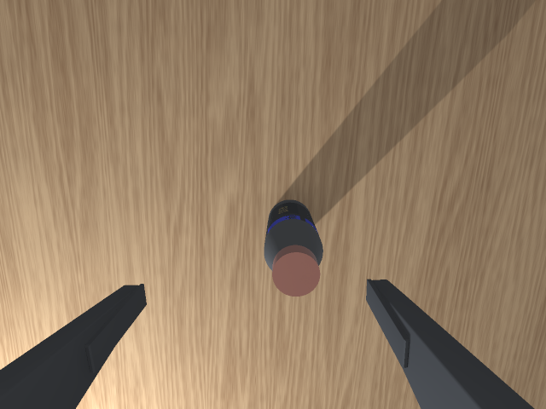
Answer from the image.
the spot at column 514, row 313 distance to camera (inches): 13.1
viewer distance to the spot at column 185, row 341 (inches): 13.8
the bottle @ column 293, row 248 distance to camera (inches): 7.7
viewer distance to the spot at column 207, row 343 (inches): 13.8
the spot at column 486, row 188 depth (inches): 12.0
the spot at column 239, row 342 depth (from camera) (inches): 13.7
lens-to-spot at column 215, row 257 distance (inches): 12.9
